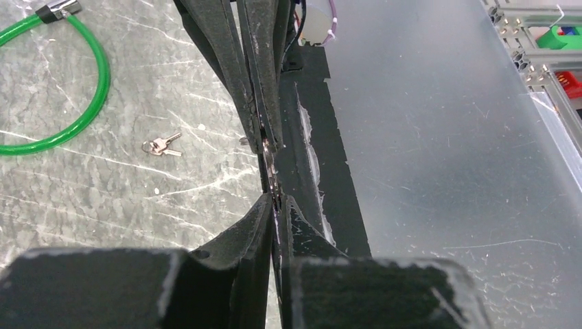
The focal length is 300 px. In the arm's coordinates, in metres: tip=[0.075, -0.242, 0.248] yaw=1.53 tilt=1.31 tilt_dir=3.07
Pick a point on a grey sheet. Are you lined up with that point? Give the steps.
Grey sheet: pixel (446, 137)
Spot straight below the gripper: (259, 258)
Gap right in the picture ≈ 0.286 m
Gap up in the picture ≈ 0.196 m
Picture right, in the arm's axes = (cos(yaw), sin(yaw)) = (cos(1.53), sin(1.53)) = (0.041, 0.999)
Picture up, in the arm's axes = (-sin(yaw), cos(yaw)) = (-0.999, 0.041)
Move = gap right × picture right + gap up × picture up = 0.286 × (0.041, 0.999) + 0.196 × (-0.999, 0.041) = (-0.184, 0.294) m
Goal = tip + move = (0.075, -0.242) + (-0.184, 0.294) = (-0.109, 0.052) m
Length of the move = √((-0.184)² + 0.294²) = 0.347 m
Lined up (within 0.02 m)? 0.347 ≥ 0.02, so no
